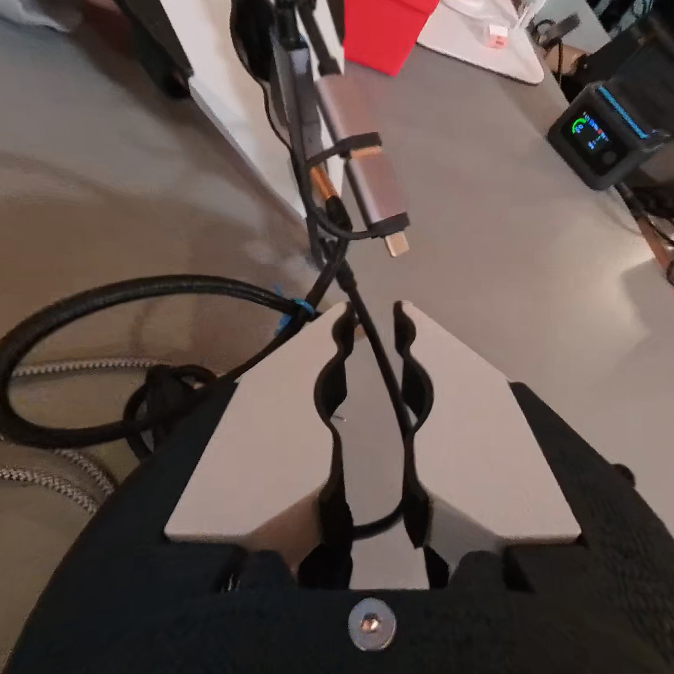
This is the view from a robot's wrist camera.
Measured from the camera, the lit screen at (x=595, y=138) is 322 mm away.
The camera depth at the point at (x=411, y=619) is 50 mm.
The distance from the camera to the point at (x=375, y=65) is 309 mm.
The orange collar at (x=323, y=183) is at a depth of 159 mm.
When the silver adapter at (x=371, y=180) and the point at (x=579, y=445) are compared by distance to the camera, the closer is the point at (x=579, y=445).
